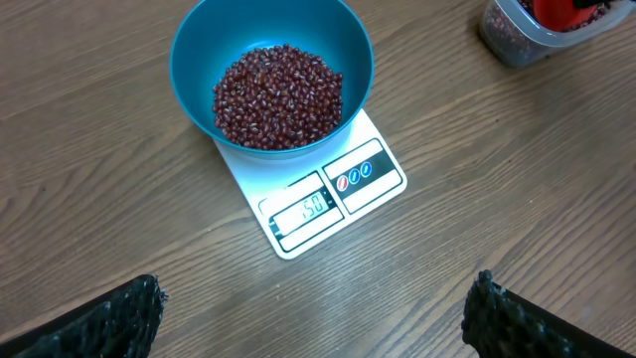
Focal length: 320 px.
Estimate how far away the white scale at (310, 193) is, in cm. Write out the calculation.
True size ~ 15.1 cm
Edges: (250, 203), (378, 132)
Size in the image = sqrt((378 - 250)**2 + (203 - 132)**2) = 146 px
Depth = focal length * true size / size in the image = 320 * 15.1 / 146 = 33.1 cm
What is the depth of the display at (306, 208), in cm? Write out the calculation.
True size ~ 5.2 cm
Edges: (278, 226), (324, 198)
Size in the image = sqrt((324 - 278)**2 + (226 - 198)**2) = 54 px
Depth = focal length * true size / size in the image = 320 * 5.2 / 54 = 30.8 cm
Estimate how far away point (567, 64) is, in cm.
40.7
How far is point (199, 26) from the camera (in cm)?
28.2
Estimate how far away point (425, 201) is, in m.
0.345
